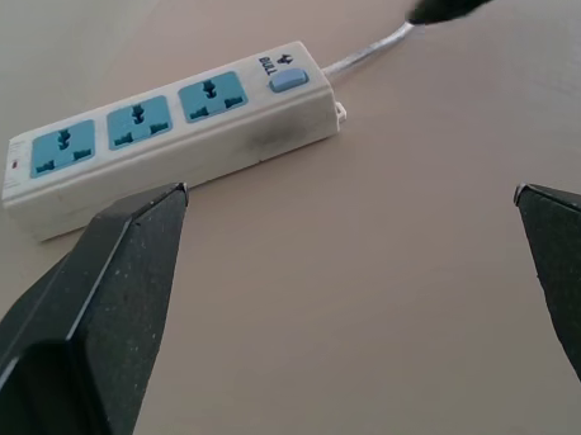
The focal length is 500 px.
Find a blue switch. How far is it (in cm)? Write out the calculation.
Position in the image: (293, 77)
Edge pixels: (269, 85), (306, 73)
Apparent size = √((306 - 269)² + (85 - 73)²) = 39 px
Physical size ≈ 2.2 cm
Depth = focal length × physical size / apparent size = 500 × 2.2 / 39 = 28.2 cm
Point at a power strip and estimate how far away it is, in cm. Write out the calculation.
Position in the image: (194, 129)
Edge pixels: (3, 197), (329, 84)
Apparent size = √((329 - 3)² + (197 - 84)²) = 345 px
Physical size ≈ 18.1 cm
Depth = focal length × physical size / apparent size = 500 × 18.1 / 345 = 26.2 cm
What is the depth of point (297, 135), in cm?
28.8
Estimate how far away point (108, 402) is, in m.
0.065
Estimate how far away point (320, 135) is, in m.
0.293
